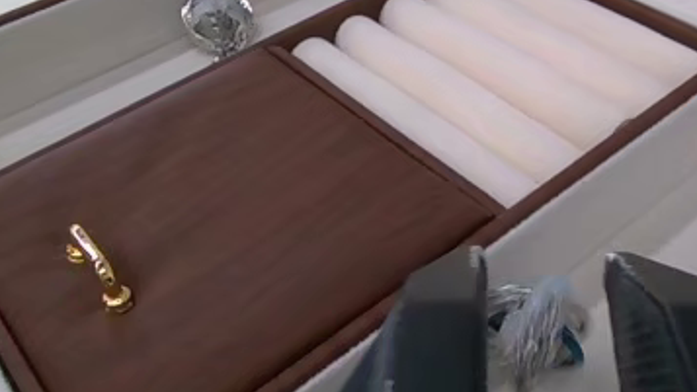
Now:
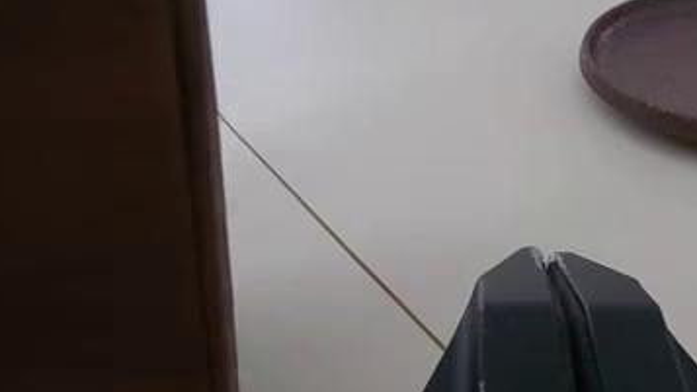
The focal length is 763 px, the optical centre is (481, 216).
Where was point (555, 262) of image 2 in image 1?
on the gripper
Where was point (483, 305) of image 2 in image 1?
on the gripper
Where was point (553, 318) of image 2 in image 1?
on the gripper
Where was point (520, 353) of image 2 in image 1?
on the gripper
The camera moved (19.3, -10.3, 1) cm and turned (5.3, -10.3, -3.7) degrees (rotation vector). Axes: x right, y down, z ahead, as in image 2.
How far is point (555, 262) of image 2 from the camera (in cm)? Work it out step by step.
Match in image 1: it moves with the camera, so can't triangulate
Depth ≈ 8.7 cm
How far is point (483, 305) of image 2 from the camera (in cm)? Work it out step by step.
Match in image 1: it moves with the camera, so can't triangulate
Depth ≈ 7.4 cm
